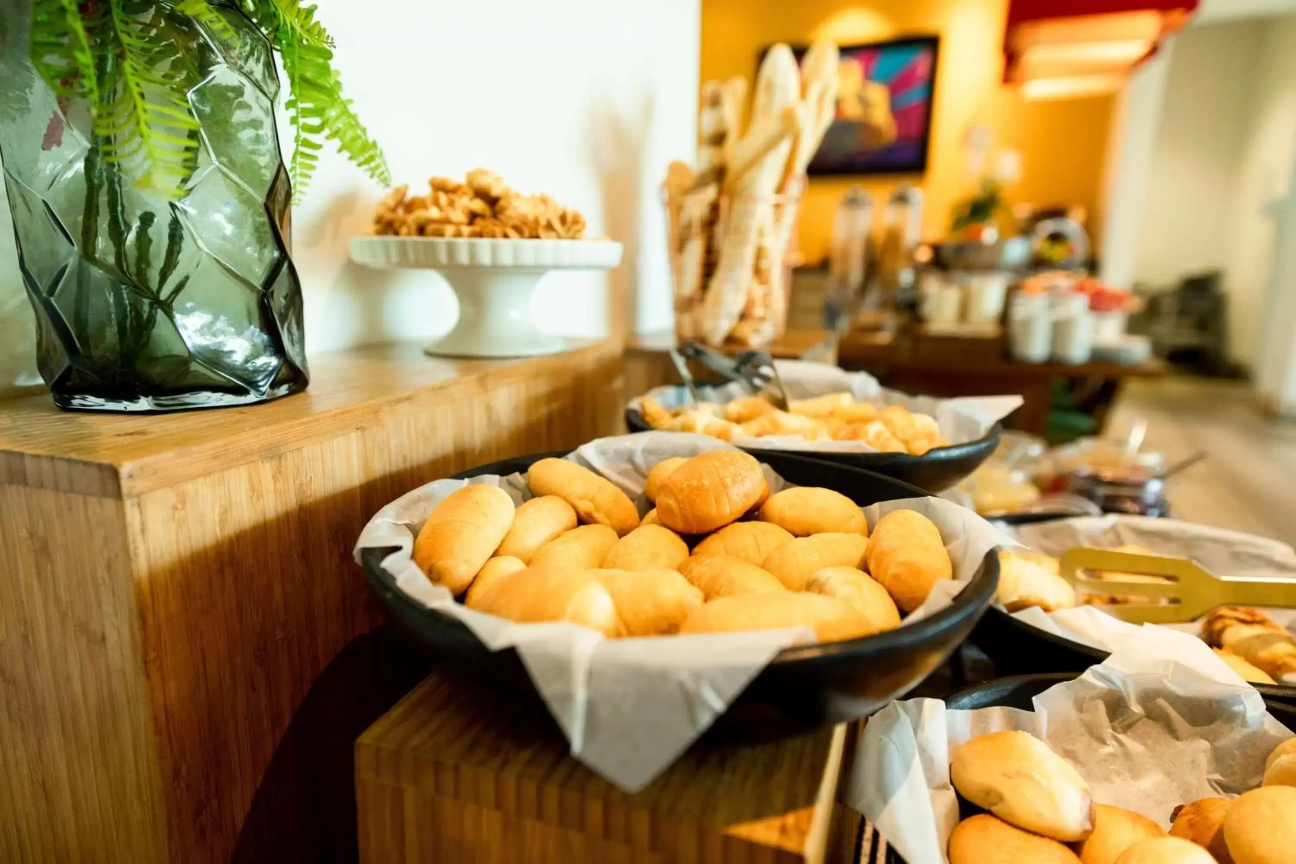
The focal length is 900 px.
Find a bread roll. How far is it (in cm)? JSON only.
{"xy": [778, 615], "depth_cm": 45.3}
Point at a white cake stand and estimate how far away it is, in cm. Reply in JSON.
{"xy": [489, 284], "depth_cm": 97.5}
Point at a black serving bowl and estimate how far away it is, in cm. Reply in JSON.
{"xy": [786, 679], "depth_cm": 41.4}
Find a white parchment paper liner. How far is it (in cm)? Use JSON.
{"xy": [640, 675], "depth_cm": 40.2}
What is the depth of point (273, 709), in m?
0.629
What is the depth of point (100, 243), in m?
0.595
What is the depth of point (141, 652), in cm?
52.5
